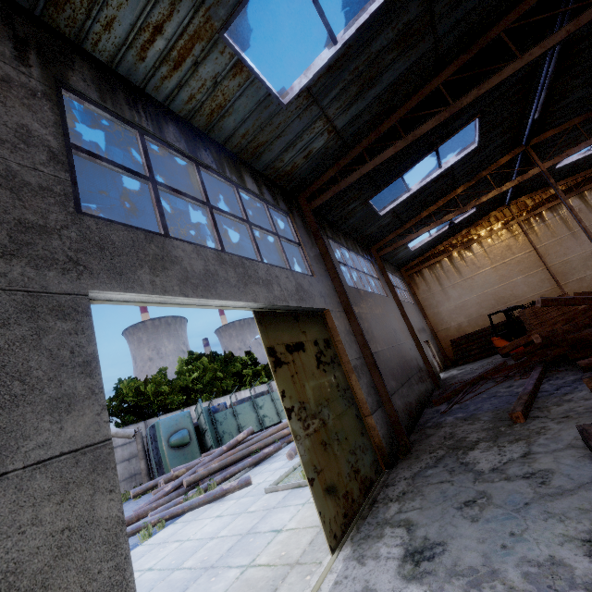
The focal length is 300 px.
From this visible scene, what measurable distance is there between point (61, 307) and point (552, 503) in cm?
592

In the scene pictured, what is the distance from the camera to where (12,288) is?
2.38 m

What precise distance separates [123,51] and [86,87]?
109cm

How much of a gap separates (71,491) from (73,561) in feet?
1.38

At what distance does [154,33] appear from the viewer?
454 cm

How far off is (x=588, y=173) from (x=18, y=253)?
2644 cm

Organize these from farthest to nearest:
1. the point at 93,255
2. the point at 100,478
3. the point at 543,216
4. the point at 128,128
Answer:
1. the point at 543,216
2. the point at 128,128
3. the point at 93,255
4. the point at 100,478

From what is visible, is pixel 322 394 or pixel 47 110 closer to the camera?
pixel 47 110

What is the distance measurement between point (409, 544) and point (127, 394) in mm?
22823

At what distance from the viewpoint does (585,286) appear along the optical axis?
58.6ft

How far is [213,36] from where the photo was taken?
489cm

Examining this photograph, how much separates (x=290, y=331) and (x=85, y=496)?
4181mm

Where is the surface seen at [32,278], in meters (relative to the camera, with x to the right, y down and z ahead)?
(-2.24, -0.15, 2.52)

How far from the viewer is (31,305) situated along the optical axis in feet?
7.97

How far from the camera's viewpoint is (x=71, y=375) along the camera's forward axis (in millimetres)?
2443

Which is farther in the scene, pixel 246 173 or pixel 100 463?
pixel 246 173

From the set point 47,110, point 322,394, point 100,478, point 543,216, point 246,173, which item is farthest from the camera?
point 543,216

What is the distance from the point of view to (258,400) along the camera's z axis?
20.9 m

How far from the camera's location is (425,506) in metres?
4.66

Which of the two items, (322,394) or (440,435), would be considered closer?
(322,394)

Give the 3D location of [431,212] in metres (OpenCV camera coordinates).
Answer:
(6.88, -4.25, 15.03)

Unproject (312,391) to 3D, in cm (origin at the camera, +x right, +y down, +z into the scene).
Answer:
(31, 184, 570)

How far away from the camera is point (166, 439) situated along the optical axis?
625 inches
